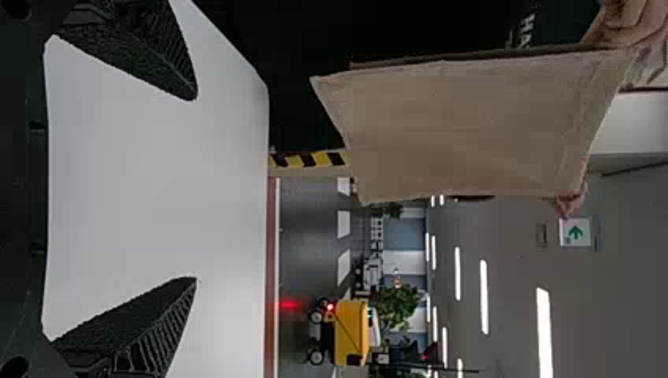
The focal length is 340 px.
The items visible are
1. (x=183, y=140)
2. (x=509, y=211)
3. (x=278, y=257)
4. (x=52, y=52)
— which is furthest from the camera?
(x=509, y=211)

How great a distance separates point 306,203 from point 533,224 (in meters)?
2.768

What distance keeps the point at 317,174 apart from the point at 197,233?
232.8cm

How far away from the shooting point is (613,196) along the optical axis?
2.546m

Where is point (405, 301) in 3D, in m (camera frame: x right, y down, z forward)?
(1.947, 3.108, 9.275)

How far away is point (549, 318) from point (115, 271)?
14.321 ft

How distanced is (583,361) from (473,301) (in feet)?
13.939

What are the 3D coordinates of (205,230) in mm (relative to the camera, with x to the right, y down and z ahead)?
(-160, 54, 425)

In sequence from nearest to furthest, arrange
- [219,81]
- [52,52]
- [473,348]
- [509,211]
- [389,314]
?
[52,52] < [219,81] < [509,211] < [473,348] < [389,314]

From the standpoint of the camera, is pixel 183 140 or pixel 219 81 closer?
pixel 183 140

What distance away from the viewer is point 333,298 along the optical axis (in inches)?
247.32

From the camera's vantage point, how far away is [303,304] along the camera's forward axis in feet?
13.971

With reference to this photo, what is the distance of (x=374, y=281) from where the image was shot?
9.566 m

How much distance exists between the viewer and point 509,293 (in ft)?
15.975

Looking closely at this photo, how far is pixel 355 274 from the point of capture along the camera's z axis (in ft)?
31.668

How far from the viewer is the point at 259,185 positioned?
0.590 m

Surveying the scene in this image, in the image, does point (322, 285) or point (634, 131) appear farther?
point (322, 285)

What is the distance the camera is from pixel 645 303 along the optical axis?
2.244 metres

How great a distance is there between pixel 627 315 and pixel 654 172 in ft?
3.442

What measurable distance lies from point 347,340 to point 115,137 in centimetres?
439.8

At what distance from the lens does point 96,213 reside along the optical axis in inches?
10.70

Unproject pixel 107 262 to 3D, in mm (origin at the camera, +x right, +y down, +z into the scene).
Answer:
(-188, 62, 281)

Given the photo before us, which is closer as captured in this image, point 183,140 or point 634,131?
point 183,140
